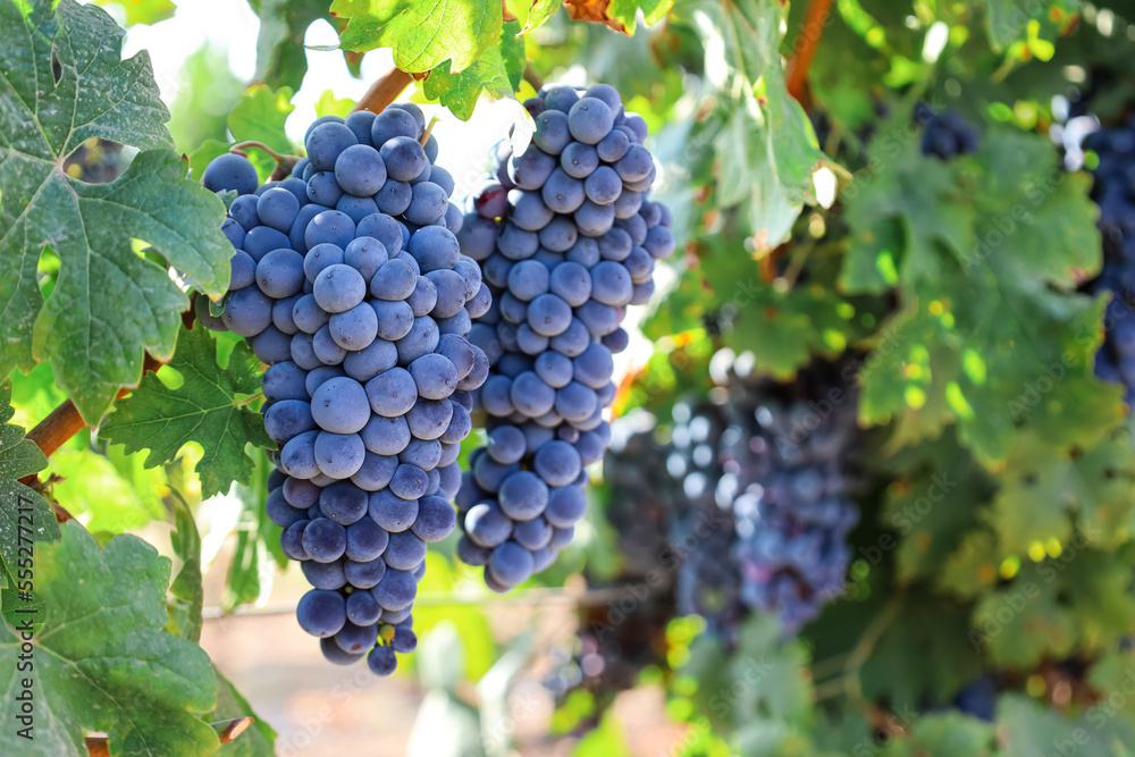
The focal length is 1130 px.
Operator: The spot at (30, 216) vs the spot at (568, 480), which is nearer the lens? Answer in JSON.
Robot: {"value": "spot at (30, 216)"}
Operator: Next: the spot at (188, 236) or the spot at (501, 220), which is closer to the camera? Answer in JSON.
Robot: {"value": "spot at (188, 236)"}
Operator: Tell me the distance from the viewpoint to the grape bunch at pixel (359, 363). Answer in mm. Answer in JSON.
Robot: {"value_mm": 388}
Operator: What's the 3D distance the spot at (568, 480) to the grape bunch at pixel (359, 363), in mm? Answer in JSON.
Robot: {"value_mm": 119}
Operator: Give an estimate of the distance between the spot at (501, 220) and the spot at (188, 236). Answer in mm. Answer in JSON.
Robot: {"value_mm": 139}
